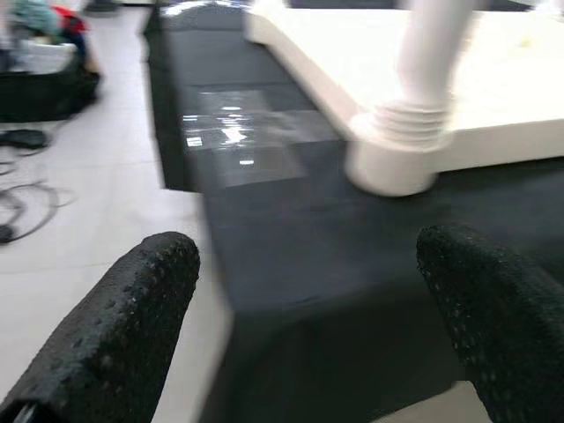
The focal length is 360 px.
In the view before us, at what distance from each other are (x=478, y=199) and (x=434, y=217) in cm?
4.3

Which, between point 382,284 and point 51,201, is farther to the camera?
point 51,201

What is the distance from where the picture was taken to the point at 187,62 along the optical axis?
1.350 ft

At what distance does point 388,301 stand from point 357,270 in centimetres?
2.2

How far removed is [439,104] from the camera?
203mm

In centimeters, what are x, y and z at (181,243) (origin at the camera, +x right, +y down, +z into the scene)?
(-2.7, 0.9, 9.2)

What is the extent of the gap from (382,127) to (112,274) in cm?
18.3

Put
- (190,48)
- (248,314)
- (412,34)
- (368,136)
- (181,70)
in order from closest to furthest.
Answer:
(248,314) → (412,34) → (368,136) → (181,70) → (190,48)

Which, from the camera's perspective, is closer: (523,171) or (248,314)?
(248,314)

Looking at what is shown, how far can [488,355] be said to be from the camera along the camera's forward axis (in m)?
0.070

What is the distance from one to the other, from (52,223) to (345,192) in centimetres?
121.6

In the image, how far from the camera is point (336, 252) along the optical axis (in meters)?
0.194

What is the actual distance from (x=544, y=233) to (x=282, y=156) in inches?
6.95

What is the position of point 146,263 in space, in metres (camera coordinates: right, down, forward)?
(-0.030, 0.012, 0.076)

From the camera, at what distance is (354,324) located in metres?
0.178

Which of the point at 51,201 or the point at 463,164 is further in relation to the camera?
the point at 51,201

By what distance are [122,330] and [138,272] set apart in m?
0.015

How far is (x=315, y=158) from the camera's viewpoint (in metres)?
0.268

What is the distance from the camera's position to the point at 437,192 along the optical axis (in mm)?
243

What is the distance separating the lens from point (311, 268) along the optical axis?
7.25 inches

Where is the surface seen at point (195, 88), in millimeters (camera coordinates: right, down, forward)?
(-92, -120, 356)

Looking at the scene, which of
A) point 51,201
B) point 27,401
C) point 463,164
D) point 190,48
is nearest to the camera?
point 27,401

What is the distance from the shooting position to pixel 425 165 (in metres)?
0.223
